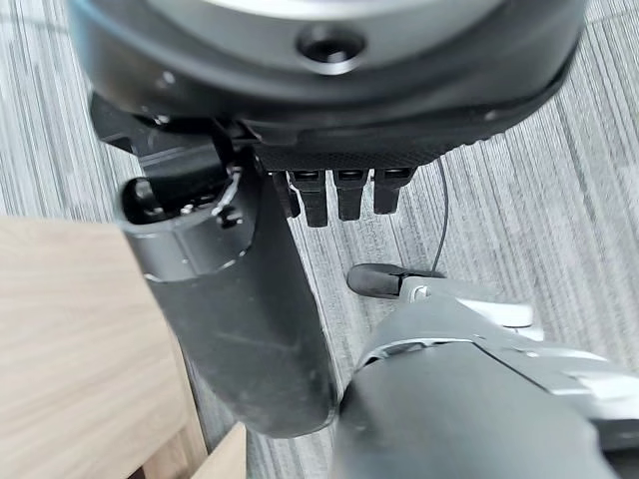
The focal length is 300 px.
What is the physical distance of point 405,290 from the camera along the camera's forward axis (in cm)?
44.0

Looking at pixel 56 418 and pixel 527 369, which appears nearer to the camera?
pixel 527 369

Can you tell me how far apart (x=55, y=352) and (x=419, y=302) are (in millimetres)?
409

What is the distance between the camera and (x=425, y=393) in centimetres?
9.6

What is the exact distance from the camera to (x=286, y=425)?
88mm

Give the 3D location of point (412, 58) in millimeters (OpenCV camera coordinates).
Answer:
(13, -27, 43)

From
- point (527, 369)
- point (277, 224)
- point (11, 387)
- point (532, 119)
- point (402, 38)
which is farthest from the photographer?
point (532, 119)

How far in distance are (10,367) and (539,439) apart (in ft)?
1.43

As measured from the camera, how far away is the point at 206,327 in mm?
60

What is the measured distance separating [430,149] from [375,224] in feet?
1.62

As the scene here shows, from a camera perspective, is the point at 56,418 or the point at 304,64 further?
the point at 56,418

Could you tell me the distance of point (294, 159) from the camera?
0.07 meters

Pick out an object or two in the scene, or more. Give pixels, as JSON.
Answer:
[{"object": "wooden panel", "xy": [71, 339]}]

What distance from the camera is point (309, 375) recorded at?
0.08 metres

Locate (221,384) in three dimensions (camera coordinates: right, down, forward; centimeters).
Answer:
(-2.3, 3.2, 7.3)

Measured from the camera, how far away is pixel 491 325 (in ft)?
0.45

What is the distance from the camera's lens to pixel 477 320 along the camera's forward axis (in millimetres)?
142

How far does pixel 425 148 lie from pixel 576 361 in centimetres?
6.5
